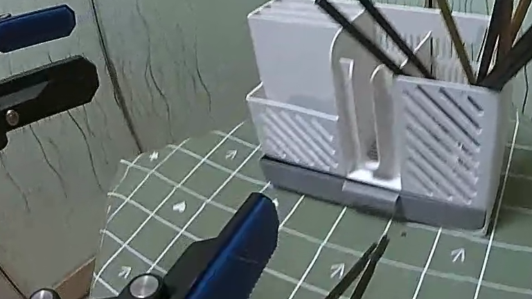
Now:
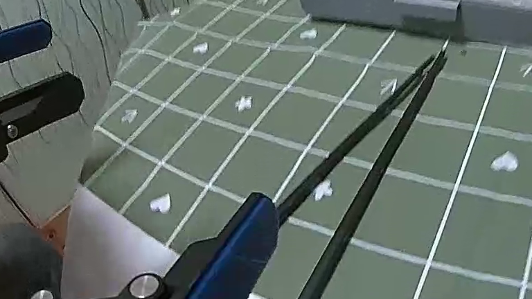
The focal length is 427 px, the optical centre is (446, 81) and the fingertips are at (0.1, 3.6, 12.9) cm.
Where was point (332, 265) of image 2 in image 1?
out of view
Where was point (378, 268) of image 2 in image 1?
out of view
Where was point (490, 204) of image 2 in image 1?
out of view
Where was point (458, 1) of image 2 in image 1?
[398, 193]
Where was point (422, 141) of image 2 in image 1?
out of view
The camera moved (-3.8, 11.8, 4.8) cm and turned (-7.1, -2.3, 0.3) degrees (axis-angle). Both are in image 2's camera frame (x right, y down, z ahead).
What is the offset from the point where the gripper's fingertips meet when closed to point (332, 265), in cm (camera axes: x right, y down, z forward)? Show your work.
Match in image 1: out of view, so can't triangulate
Depth by eye ≈ 19.5 cm
Right of the camera ≈ -5.7 cm
Down from the camera ≈ 9.2 cm
From the fingertips = (right, down, depth) - fingertips = (-5.7, 9.2, 19.5) - (0.1, 3.6, 12.9) = (-5.8, 5.6, 6.6) cm
Would the fingertips close on that exact spot? no
